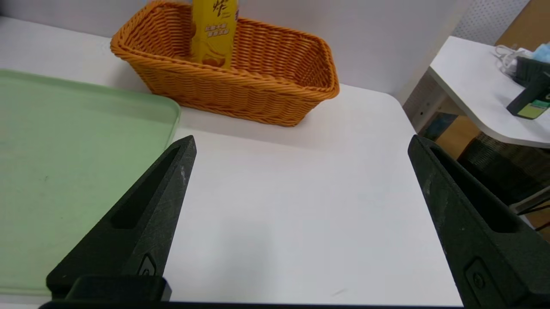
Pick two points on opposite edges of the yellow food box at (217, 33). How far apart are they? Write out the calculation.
Actual span: about 5.3 cm
Opposite edges: (193, 32), (234, 34)
Span in the image = sqrt((234 - 193)^2 + (34 - 32)^2) = 41 px
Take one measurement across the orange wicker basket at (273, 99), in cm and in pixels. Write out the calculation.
Actual span: about 28.8 cm
Opposite edges: (113, 37), (338, 92)
Span in the image = sqrt((338 - 113)^2 + (92 - 37)^2) = 232 px
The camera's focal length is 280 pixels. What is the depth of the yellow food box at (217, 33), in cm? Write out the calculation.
Distance = focal length * actual span / span in the image = 280 * 5.3 / 41 = 36.2 cm
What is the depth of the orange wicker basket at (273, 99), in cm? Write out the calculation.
Distance = focal length * actual span / span in the image = 280 * 28.8 / 232 = 34.8 cm
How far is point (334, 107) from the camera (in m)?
0.500
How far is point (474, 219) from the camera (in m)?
0.076
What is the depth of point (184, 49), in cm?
47.9
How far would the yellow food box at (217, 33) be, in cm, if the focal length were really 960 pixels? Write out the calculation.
Distance = focal length * actual span / span in the image = 960 * 5.3 / 41 = 124.1 cm
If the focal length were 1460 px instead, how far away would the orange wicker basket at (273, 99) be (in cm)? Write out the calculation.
Distance = focal length * actual span / span in the image = 1460 * 28.8 / 232 = 181.2 cm
